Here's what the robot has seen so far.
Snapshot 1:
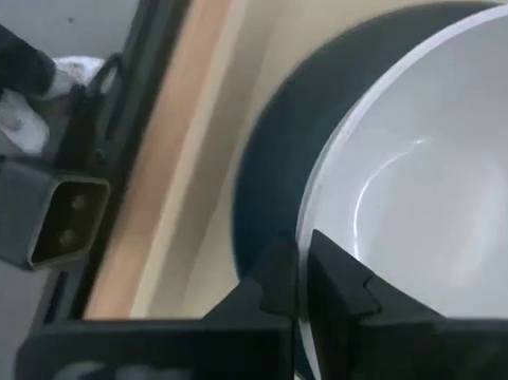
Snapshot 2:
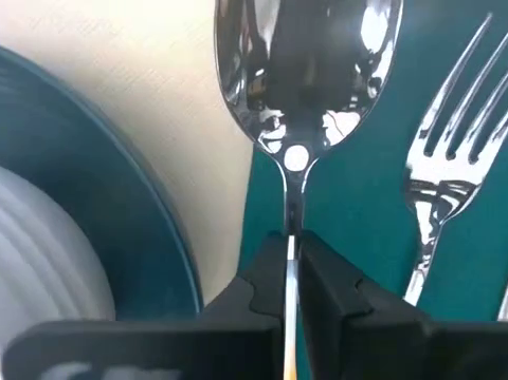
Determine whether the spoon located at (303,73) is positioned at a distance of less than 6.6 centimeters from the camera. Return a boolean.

False

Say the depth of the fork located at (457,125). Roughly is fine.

11 centimeters.

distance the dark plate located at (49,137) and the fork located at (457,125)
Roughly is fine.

15 centimeters.

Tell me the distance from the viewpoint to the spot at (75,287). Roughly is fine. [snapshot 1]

19 centimeters.

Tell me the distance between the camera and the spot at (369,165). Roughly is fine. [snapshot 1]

12 centimeters.

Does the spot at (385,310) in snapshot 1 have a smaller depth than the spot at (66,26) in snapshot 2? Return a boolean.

True

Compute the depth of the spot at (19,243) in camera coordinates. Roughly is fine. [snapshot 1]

14 centimeters.

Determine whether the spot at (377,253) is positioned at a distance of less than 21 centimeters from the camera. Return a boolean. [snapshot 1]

True

